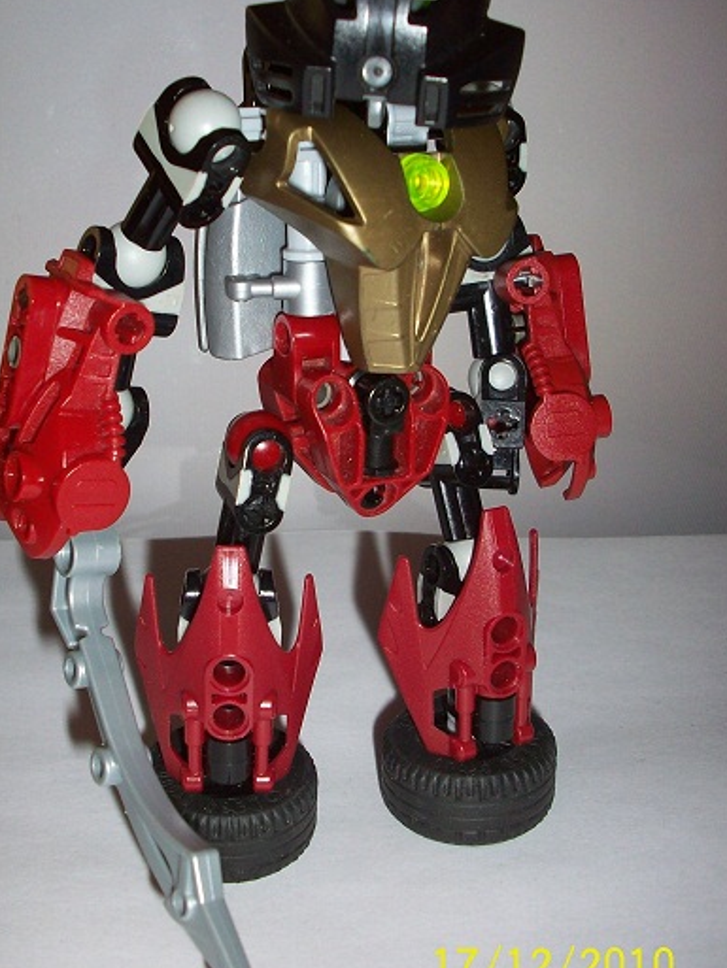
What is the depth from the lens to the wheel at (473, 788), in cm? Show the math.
Edges: (377, 775), (555, 775)
Actual size across the view: about 3.1 cm
Size in the image = 555 - 377 = 178 px
Focal length: about 1290 px
Distance = focal length * actual size / size in the image = 1290 * 3.1 / 178 = 22.5 cm
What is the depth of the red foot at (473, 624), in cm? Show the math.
Edges: (481, 517), (473, 758)
Actual size across the view: about 4.1 cm
Size in the image = sqrt((481 - 473)^2 + (758 - 517)^2) = 241 px
Distance = focal length * actual size / size in the image = 1290 * 4.1 / 241 = 21.9 cm
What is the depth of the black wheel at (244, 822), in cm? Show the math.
Edges: (155, 770), (317, 771)
Actual size across the view: about 2.7 cm
Size in the image = sqrt((317 - 155)^2 + (771 - 770)^2) = 162 px
Distance = focal length * actual size / size in the image = 1290 * 2.7 / 162 = 21.5 cm
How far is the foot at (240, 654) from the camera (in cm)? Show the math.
Edges: (249, 559), (250, 786)
Actual size across the view: about 3.7 cm
Size in the image = sqrt((250 - 249)^2 + (786 - 559)^2) = 227 px
Distance = focal length * actual size / size in the image = 1290 * 3.7 / 227 = 21.0 cm
